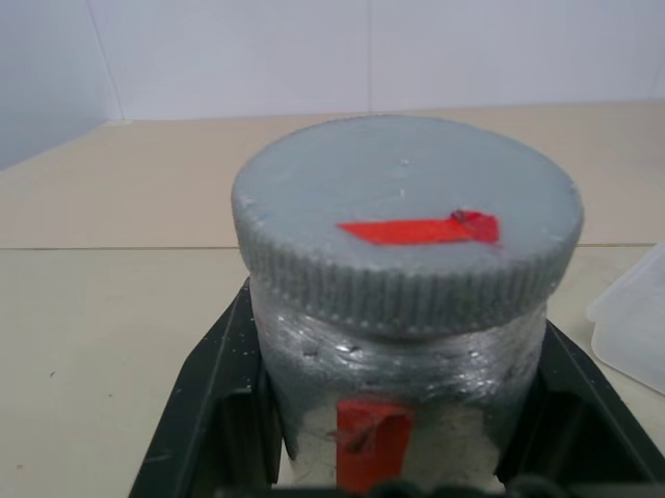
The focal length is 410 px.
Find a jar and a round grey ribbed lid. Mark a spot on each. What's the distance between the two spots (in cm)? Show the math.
Jar: at (434, 220), depth: about 5.4 cm
Round grey ribbed lid: at (377, 168), depth: about 6.1 cm
Gap across the image: about 1.1 cm
Depth gap = 6.1 - 5.4 = 0.7 cm
Distance = sqrt(gap across the image^2 + depth gap^2) = sqrt(1.1^2 + 0.7^2) = 1.3 cm
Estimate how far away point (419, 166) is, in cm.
6.2
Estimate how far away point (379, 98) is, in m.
0.656
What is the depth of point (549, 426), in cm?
6.3
